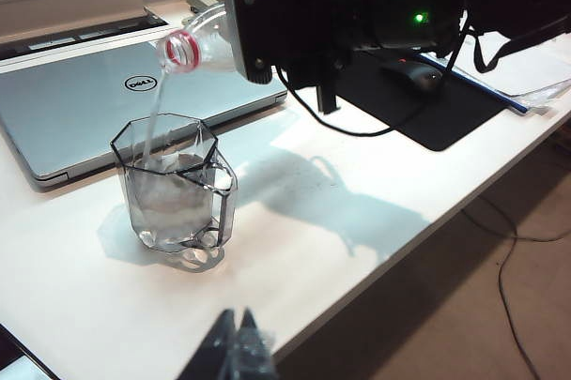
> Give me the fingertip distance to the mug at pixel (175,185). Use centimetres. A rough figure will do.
23cm
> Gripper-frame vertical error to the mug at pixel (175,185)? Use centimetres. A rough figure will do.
down: 9cm
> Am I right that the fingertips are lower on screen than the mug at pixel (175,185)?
yes
